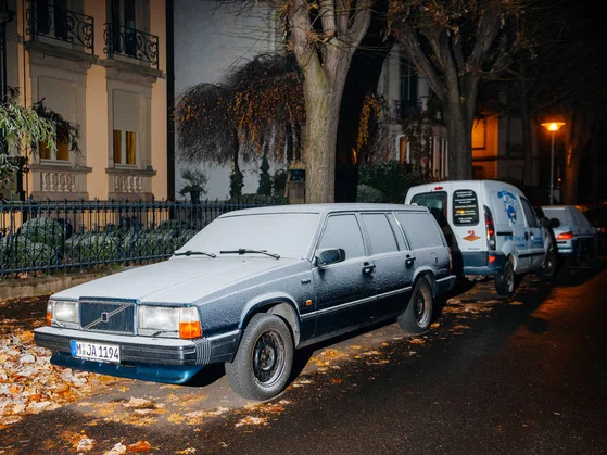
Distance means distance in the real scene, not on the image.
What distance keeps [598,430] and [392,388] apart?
5.93ft

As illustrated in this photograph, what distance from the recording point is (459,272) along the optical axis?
35.3 ft

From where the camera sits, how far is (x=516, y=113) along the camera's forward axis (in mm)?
36012

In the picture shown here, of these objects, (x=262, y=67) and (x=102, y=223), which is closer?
(x=102, y=223)

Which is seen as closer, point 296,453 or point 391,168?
point 296,453

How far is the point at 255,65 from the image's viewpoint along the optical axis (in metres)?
21.6

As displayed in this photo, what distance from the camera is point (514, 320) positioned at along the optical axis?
899 centimetres

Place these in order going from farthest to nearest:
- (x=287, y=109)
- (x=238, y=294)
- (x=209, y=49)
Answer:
1. (x=209, y=49)
2. (x=287, y=109)
3. (x=238, y=294)

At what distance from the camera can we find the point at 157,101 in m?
21.1

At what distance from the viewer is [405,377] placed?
6067 millimetres

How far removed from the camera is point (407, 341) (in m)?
7.65

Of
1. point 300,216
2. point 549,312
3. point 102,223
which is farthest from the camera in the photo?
point 102,223

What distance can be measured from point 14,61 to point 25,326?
438 inches

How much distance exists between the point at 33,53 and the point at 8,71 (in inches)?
38.3

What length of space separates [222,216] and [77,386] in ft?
8.27

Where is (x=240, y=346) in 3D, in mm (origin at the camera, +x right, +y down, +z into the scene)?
(-535, 1015, 5050)

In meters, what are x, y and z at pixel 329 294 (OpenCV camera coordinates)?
(0.26, 0.68, 6.04)

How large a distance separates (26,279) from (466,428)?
318 inches

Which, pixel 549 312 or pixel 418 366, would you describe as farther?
pixel 549 312

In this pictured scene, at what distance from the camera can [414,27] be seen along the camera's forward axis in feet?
53.1

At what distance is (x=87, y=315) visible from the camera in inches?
203

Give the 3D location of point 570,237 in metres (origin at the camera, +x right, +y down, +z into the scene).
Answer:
(7.04, 0.26, 15.67)

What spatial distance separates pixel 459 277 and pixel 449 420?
23.5 feet
